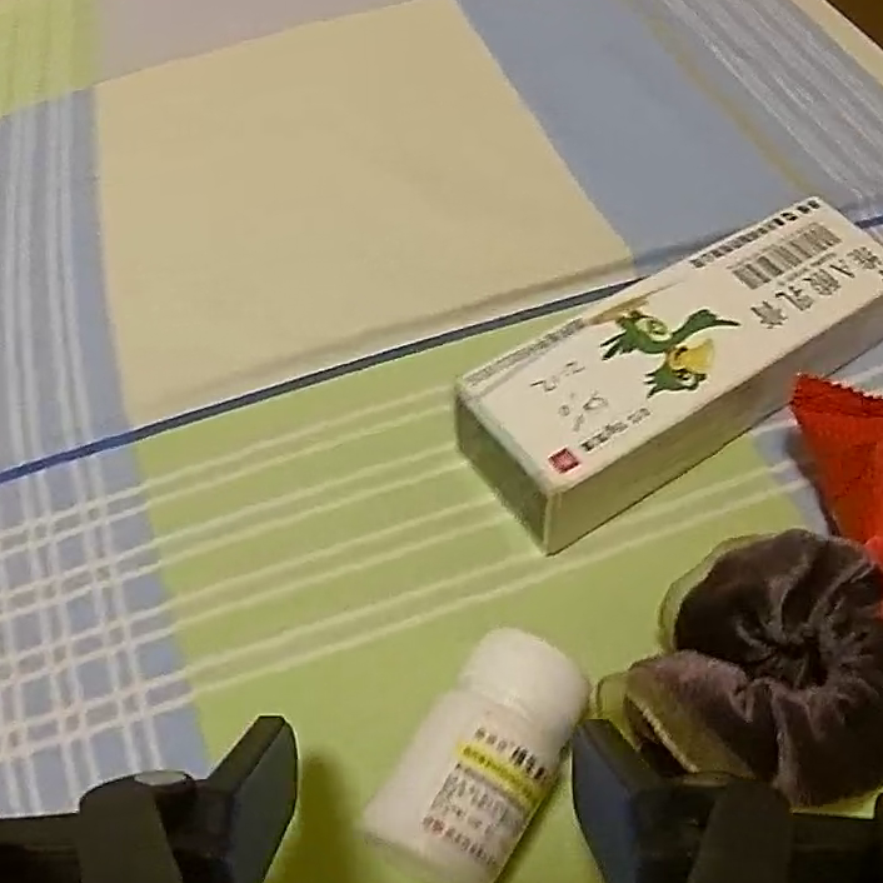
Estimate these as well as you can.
Which side is the small white pill bottle on compared to the long white medicine carton at (x=682, y=357) in the image, right or left?
=> Left.
is a 66 millimeters opening between the fingers too small for the small white pill bottle? True or false?
=> False.
Please state whether the small white pill bottle is down or up from the long white medicine carton at (x=682, y=357) in the image frame.
=> Down.
For the dark velvet scrunchie, the stationary target, which direction must the small white pill bottle be moved horizontally in the image?
=> Right.
To place the long white medicine carton at (x=682, y=357) at the dark velvet scrunchie, would a person move it down or up in the picture?
=> Down.
